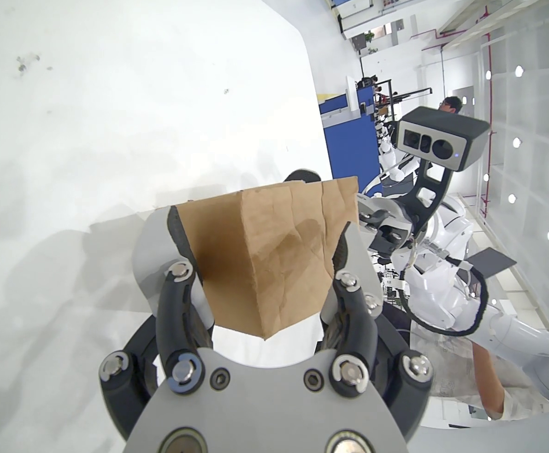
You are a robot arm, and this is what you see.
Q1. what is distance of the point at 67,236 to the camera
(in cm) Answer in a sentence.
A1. The camera sees the point at 67,236 at a depth of 10.5cm.

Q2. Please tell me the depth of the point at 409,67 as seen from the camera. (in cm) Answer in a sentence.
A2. The scene depth at the point at 409,67 is 545.2cm.

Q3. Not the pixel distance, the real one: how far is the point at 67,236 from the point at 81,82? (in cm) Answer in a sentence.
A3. The point at 67,236 and the point at 81,82 are 8.8cm apart.

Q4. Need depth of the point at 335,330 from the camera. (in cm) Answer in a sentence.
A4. Relative to the camera, the point at 335,330 sits at a depth of 7.7cm.

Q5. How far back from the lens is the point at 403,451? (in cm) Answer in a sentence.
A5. In this image, the depth of the point at 403,451 is roughly 4.7cm.

